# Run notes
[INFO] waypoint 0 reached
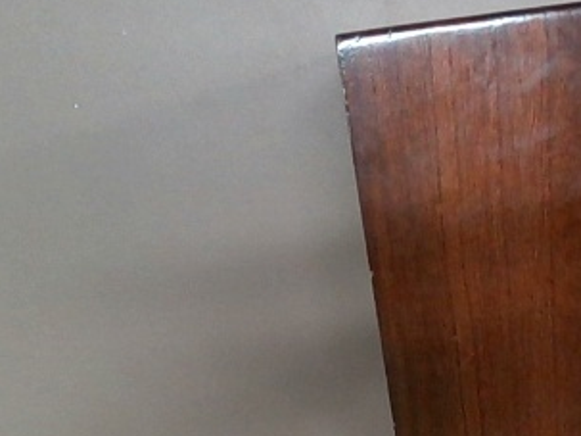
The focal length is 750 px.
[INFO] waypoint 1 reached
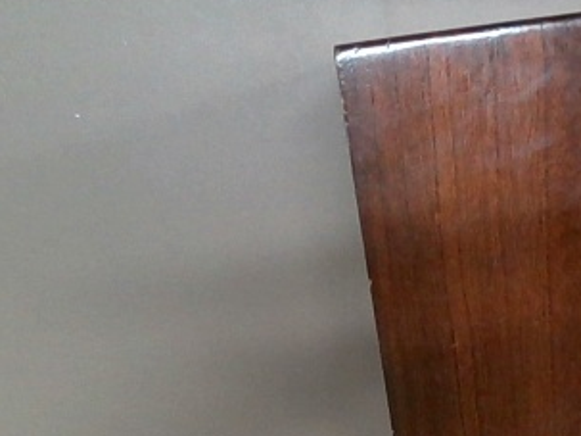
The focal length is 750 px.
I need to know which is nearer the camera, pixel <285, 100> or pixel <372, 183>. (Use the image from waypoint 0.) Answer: Pixel <372, 183>.
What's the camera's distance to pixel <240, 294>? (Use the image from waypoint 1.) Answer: 585 millimetres.
